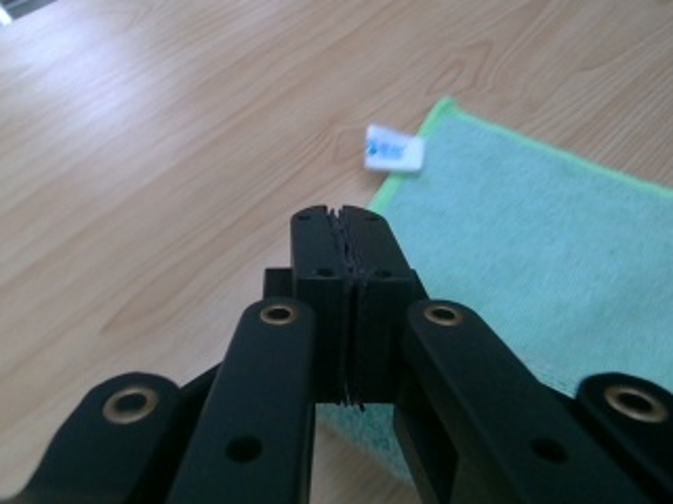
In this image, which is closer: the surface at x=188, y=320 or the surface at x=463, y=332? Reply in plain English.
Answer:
Comparing how far the surface at x=188, y=320 and the surface at x=463, y=332 are from the camera, the nearer is the surface at x=463, y=332.
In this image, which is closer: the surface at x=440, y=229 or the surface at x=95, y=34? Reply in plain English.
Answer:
Comparing how far the surface at x=440, y=229 and the surface at x=95, y=34 are from the camera, the nearer is the surface at x=440, y=229.
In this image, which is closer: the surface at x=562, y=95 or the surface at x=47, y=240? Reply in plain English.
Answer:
Comparing how far the surface at x=562, y=95 and the surface at x=47, y=240 are from the camera, the nearer is the surface at x=47, y=240.
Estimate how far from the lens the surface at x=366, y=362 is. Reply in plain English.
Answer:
The surface at x=366, y=362 sits 90 mm from the camera.
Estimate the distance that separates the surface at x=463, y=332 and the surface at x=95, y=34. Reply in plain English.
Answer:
Measured in 3D, the distance from the surface at x=463, y=332 to the surface at x=95, y=34 is 282 mm.
